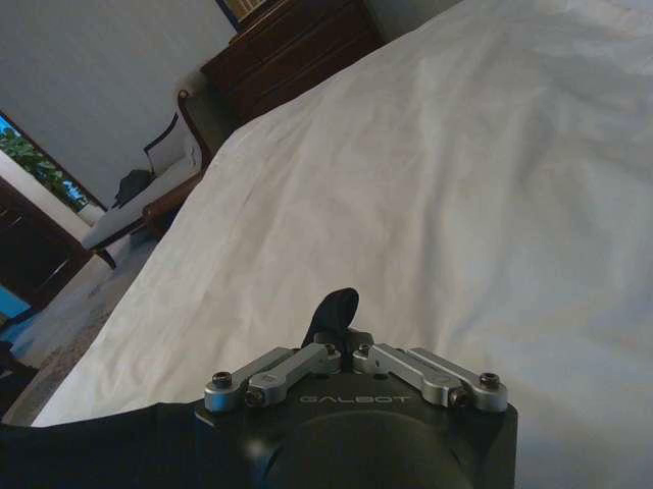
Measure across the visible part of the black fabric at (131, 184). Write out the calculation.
True size ≈ 40.0 cm
Edge pixels: (115, 199), (147, 171)
Apparent size = √((147 - 115)² + (199 - 171)²) = 43 px
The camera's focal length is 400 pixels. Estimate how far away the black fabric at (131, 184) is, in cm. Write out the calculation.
Distance = focal length · true size / apparent size = 400 · 40.0 / 43 = 372.1 cm
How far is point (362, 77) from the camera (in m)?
1.030
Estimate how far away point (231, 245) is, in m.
0.696
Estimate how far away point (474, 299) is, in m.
0.338
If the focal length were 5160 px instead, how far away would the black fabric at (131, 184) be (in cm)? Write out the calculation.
Distance = focal length · true size / apparent size = 5160 · 40.0 / 43 = 4800.0 cm
